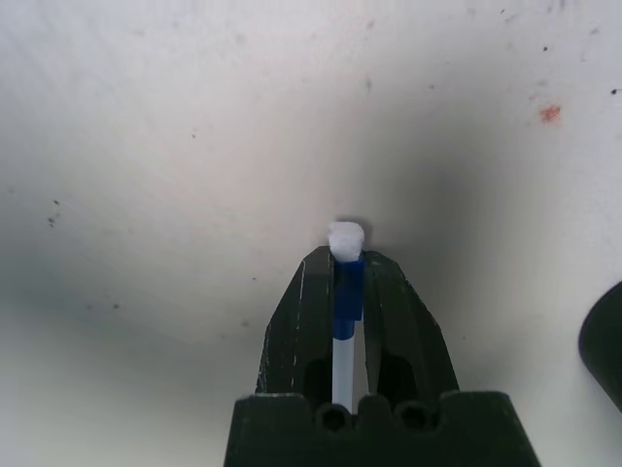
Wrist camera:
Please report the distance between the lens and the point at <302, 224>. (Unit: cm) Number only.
12.9
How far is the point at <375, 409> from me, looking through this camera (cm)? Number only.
6.1
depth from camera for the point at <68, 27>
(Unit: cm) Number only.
10.7
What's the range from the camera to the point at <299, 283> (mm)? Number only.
105
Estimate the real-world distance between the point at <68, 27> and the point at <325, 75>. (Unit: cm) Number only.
7.3
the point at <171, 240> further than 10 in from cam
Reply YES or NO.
NO
